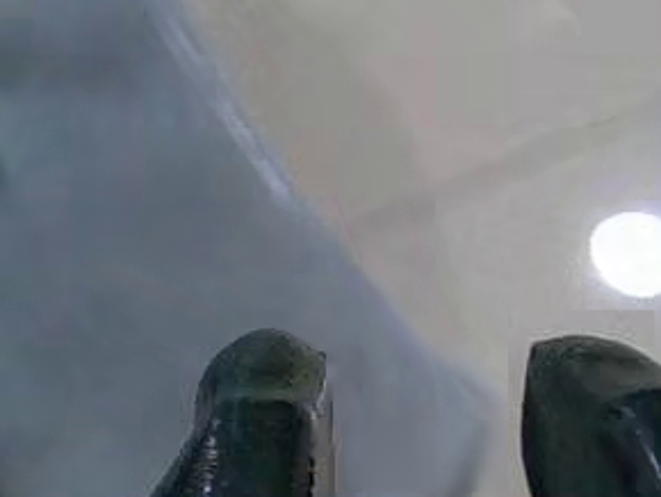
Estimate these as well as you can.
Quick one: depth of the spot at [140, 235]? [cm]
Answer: Around 36.2 centimetres.
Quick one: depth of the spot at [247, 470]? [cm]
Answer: Around 6.6 centimetres.
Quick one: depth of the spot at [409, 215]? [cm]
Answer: Around 69.1 centimetres.
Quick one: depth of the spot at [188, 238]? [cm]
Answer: Around 37.7 centimetres.
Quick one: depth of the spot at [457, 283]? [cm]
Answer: Around 64.2 centimetres.
